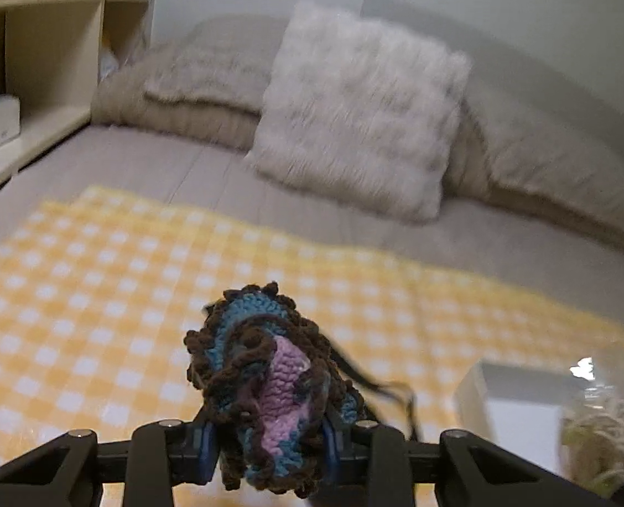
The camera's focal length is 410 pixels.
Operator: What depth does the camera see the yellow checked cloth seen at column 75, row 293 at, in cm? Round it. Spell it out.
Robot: Thirty-seven centimetres
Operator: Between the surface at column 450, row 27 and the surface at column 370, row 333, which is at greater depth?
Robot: The surface at column 450, row 27
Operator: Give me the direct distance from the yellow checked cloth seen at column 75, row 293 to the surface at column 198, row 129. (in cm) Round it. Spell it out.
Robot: Fifty-one centimetres
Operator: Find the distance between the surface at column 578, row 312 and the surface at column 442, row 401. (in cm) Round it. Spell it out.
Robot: Forty-two centimetres
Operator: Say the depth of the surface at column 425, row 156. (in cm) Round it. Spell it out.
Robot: Seventy centimetres
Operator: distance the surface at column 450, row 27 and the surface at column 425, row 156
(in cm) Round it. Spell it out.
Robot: Sixty-five centimetres
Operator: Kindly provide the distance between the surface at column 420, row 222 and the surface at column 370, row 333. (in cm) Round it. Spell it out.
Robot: Thirty-four centimetres
